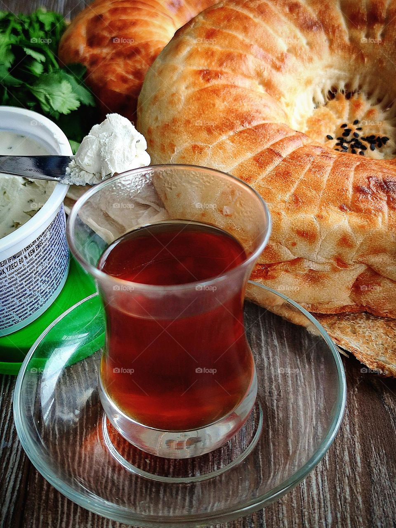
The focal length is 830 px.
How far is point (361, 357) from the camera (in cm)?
36.5
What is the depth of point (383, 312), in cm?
39.6
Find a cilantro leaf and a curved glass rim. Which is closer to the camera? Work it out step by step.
Cilantro leaf: at (55, 93), depth ≈ 42.3 cm
Curved glass rim: at (166, 287), depth ≈ 25.3 cm
Comparison: 25.3 < 42.3
Closer: curved glass rim
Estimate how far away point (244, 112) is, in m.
0.393
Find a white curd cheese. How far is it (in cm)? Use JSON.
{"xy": [107, 152], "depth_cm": 34.5}
